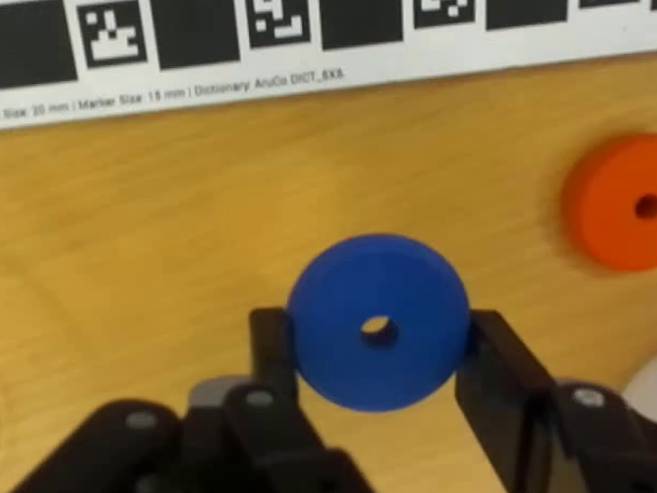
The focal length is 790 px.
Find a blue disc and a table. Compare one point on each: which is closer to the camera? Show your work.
Blue disc: at (344, 325), depth ≈ 17.2 cm
Table: at (80, 216), depth ≈ 21.3 cm
Depths: 17.2 < 21.3
Closer: blue disc
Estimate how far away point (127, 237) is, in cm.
21.5
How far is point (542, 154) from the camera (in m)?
0.210
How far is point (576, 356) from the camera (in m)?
0.230
